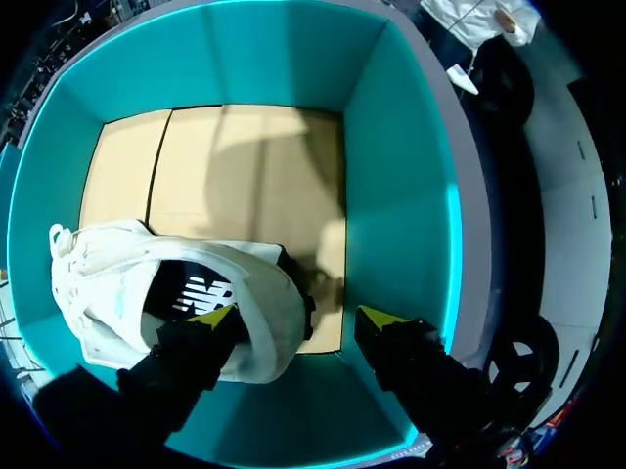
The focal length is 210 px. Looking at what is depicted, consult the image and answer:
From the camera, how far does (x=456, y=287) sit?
0.070 m

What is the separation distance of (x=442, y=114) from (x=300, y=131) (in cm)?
26.7

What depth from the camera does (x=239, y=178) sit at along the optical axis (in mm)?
192

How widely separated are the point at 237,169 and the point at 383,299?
17.5 centimetres

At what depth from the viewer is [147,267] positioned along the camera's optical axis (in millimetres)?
89

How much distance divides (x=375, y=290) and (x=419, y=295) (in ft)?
0.162

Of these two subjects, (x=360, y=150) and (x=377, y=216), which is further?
(x=360, y=150)

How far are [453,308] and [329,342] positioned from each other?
151 millimetres

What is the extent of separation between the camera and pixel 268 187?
0.196 meters

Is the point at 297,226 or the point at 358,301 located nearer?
the point at 358,301

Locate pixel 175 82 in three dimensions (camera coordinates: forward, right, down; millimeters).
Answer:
(143, -140, -163)

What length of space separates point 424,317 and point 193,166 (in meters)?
0.231

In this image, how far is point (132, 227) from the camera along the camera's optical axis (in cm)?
15.0

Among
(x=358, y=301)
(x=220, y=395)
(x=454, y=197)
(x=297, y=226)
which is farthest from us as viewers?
(x=297, y=226)

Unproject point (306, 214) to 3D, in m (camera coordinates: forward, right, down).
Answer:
(0.200, 0.000, -0.019)

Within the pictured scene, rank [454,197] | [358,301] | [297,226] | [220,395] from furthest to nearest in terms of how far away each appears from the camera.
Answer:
1. [297,226]
2. [358,301]
3. [220,395]
4. [454,197]

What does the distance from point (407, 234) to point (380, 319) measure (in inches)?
1.90

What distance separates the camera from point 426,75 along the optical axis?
270 millimetres

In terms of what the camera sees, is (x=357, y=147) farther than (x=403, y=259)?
Yes

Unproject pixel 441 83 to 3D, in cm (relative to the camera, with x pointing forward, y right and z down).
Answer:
(27.6, 28.4, -31.7)

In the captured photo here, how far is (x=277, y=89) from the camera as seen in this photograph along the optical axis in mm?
178

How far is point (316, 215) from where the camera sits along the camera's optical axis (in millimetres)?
201

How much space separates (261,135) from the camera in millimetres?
199
